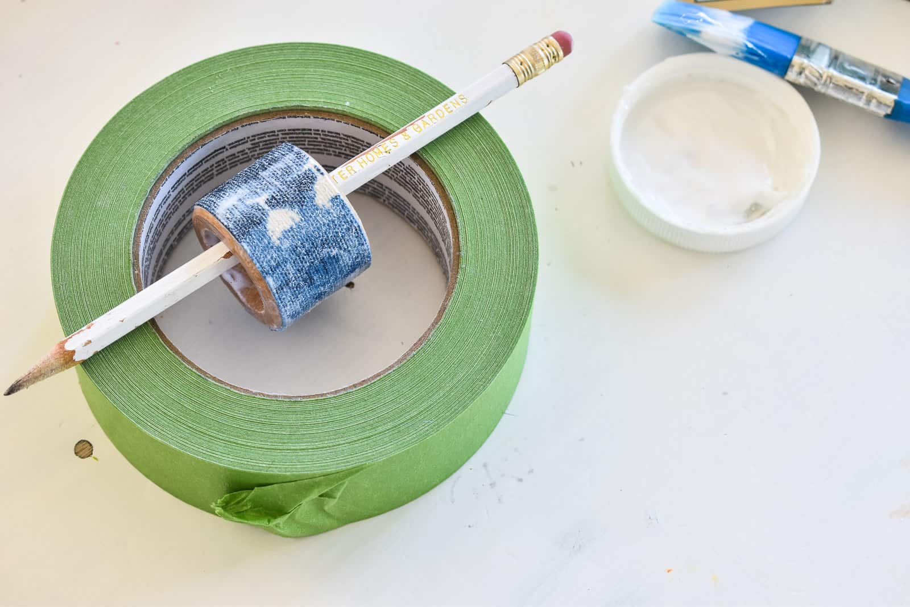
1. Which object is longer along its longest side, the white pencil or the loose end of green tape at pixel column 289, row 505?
The white pencil
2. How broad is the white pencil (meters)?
0.006 metres
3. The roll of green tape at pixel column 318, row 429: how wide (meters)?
0.141 metres
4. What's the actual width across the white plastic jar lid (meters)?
0.071 metres
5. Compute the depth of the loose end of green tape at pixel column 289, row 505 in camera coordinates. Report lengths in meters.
0.426 metres
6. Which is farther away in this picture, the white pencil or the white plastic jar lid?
The white plastic jar lid
